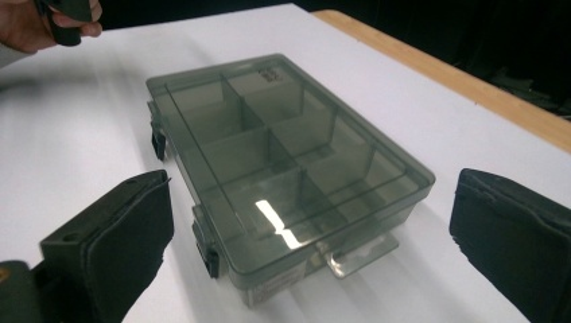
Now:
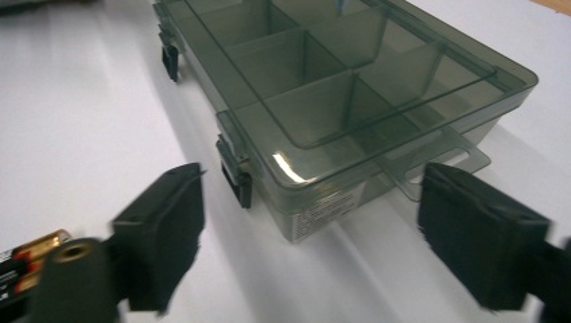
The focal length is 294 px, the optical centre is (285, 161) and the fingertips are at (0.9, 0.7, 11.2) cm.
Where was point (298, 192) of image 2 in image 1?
[249, 275]
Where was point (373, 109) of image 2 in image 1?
[316, 201]
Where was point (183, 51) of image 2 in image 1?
[169, 142]
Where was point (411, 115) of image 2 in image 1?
[343, 207]
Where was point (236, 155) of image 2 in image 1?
[205, 239]
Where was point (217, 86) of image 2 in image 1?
[193, 182]
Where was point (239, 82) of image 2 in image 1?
[210, 179]
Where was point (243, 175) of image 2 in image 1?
[211, 254]
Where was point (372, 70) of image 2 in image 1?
[317, 168]
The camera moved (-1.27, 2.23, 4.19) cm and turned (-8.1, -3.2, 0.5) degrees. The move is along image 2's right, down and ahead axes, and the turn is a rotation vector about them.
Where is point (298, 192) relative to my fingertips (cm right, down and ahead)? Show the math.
Same point in image 1: (249, 275)
Lens distortion: small
Without the rotation = (249, 275) rotated by (8.1, 3.2, -0.5) degrees = (268, 229)
Disparity in y = 229 - 192 = 37 px
Pixels from centre = 229 - 161 = 68 px
Depth = (focal length · move down - pixels from centre · move ahead) / disparity = (294 · 2.23 - 68 · 4.19) / 37 = (655.62 - 284.92) / 37 = 370.7 / 37 = 10.0 cm
Right of the camera = (x - centre x) · depth / focal length = (298 - 285) · 10.0 / 294 = 0.4 cm
Down from the camera = (y - centre y) · depth / focal length = (192 - 161) · 10.0 / 294 = 1.1 cm
Offset = (right, down, depth) - fingertips = (0.4, 1.1, 10.0) - (0.9, 0.7, 11.2) = (-0.5, 0.4, -1.2) cm
Between the fingers? yes
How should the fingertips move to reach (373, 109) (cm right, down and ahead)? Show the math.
Same point in image 1: (316, 201)
Lens distortion: small
Without the rotation = (316, 201) rotated by (8.1, 3.2, -0.5) degrees = (333, 159)
Disparity in y = 159 - 109 = 50 px
Pixels from centre = 159 - 161 = -2 px
Depth = (focal length · move down - pixels from centre · move ahead) / disparity = (294 · 2.23 - (-2) · 4.19) / 50 = (655.62 - (-8.38)) / 50 = 664 / 50 = 13.3 cm
Right of the camera = (x - centre x) · depth / focal length = (373 - 285) · 13.3 / 294 = 4.0 cm
Down from the camera = (y - centre y) · depth / focal length = (109 - 161) · 13.3 / 294 = -2.4 cm
Offset = (right, down, depth) - fingertips = (4.0, -2.4, 13.3) - (0.9, 0.7, 11.2) = (3.1, -3.1, 2.1) cm
Between the fingers? no
